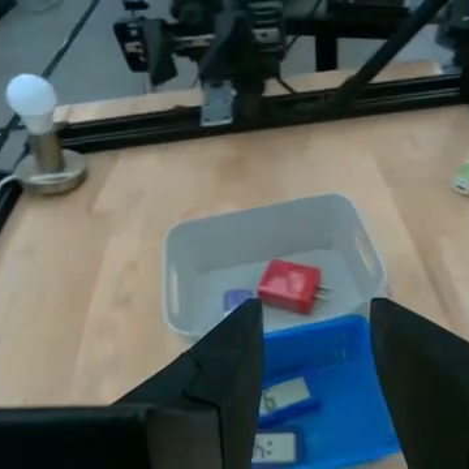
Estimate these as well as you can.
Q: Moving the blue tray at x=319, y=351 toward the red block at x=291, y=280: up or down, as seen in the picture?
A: Up
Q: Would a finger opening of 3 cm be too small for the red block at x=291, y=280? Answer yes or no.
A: Yes
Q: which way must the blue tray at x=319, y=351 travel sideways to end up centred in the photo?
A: Left
